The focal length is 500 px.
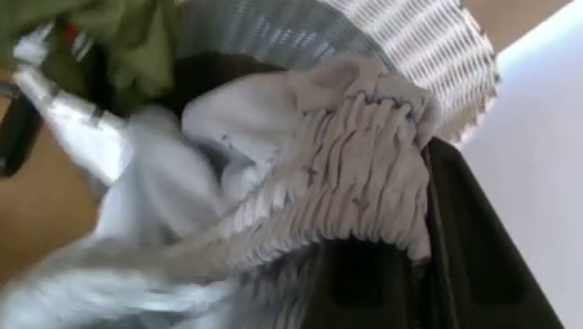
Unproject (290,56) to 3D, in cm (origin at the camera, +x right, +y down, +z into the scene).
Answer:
(0.2, -16.9, 80.1)

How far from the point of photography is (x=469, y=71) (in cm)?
63.3

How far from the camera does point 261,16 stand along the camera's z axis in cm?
73.3

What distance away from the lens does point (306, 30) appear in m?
0.757

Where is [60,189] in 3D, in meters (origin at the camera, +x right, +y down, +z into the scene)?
(-0.323, 0.036, 0.771)

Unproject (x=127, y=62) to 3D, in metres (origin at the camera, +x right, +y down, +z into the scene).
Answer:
(-0.139, -0.088, 0.460)

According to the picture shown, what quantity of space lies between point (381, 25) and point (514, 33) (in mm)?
339

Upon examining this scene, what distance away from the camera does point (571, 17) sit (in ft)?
2.549

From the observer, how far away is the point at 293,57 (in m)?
0.801

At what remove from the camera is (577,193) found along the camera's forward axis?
721 mm

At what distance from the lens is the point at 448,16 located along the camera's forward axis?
632 mm

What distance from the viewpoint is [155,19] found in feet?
1.532

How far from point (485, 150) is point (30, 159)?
74.5 cm

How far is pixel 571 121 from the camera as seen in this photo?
2.467ft

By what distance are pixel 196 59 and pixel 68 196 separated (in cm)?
27.0
